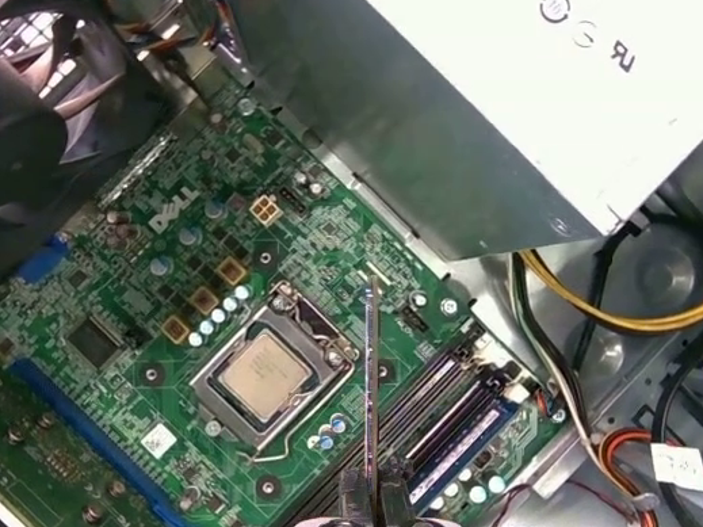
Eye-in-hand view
The estimated length of the processor socket at <289, 356> is 6.7cm.
To grasp the processor socket at <289, 356>, the gripper must open about 4.6cm.
Of the two, the processor socket at <289, 356> and the black fan, the one nearest the camera is the black fan.
